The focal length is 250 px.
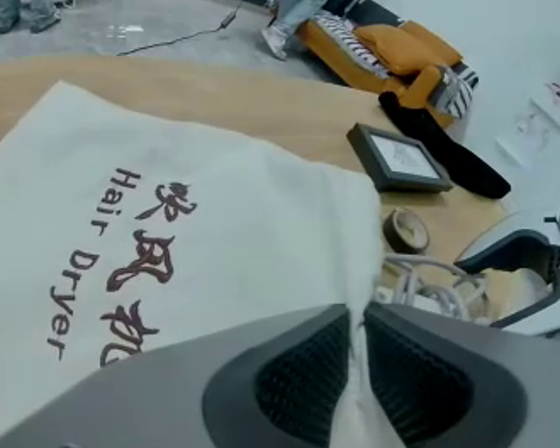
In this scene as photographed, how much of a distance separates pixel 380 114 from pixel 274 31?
1.538 meters

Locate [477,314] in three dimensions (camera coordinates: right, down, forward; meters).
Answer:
(0.220, 0.117, 0.238)

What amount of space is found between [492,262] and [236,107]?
322 mm

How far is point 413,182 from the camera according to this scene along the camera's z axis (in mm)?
301

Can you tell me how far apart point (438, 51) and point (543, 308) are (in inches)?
67.31

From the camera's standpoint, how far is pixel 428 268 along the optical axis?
9.92 inches

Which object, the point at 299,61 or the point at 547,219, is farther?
the point at 299,61

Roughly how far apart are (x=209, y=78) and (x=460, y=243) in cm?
41.3

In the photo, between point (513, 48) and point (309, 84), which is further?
point (513, 48)

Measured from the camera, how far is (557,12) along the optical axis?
59.7 centimetres

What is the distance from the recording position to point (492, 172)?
425 millimetres

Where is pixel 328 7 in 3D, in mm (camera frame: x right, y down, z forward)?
(320, -1903, 1765)

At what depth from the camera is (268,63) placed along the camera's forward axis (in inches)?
56.78

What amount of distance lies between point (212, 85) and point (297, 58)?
1.723 meters

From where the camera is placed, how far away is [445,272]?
0.842 ft

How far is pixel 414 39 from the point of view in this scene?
109.4 centimetres

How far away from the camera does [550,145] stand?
76.2 cm

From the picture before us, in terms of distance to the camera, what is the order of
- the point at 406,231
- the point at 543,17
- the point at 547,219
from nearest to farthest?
the point at 547,219 → the point at 406,231 → the point at 543,17

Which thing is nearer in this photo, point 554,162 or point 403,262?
point 403,262

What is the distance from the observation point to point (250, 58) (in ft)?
4.610

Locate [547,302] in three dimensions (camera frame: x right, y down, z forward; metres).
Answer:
(0.189, 0.070, 0.124)

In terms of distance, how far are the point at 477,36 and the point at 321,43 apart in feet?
3.523

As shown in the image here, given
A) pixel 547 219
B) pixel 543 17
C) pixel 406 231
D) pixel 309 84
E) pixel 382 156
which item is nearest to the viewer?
pixel 547 219
